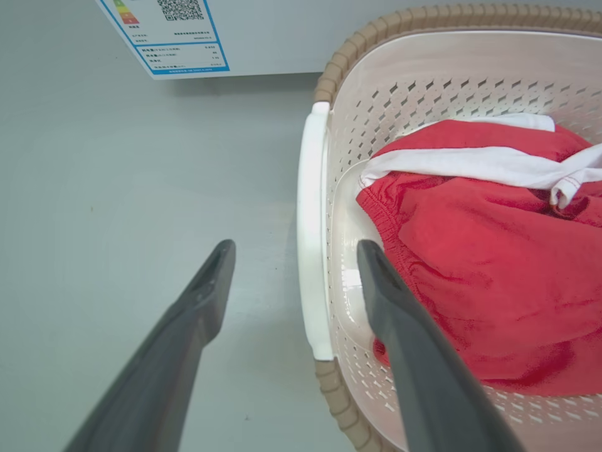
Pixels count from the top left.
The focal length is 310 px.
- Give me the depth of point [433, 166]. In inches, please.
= 8.5
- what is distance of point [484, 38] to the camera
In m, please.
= 0.190
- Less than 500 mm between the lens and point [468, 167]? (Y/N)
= Y
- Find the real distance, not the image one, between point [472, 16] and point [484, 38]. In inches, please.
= 0.7
